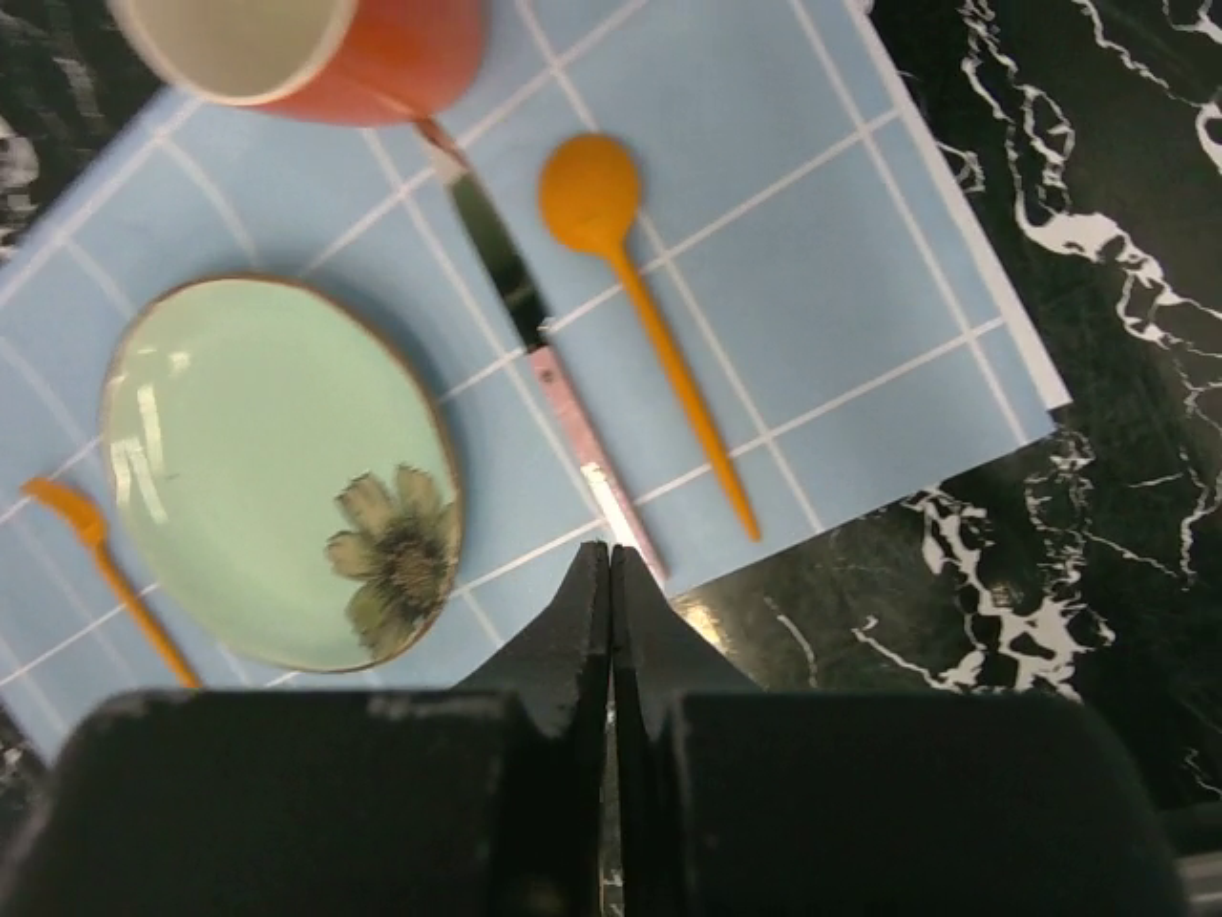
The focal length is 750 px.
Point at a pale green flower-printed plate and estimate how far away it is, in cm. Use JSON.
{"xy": [277, 449], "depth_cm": 36.2}
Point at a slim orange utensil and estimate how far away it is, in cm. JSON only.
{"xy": [587, 186], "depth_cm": 28.8}
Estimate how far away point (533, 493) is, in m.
0.340
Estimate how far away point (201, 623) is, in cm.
38.8
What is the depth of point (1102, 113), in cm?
24.3
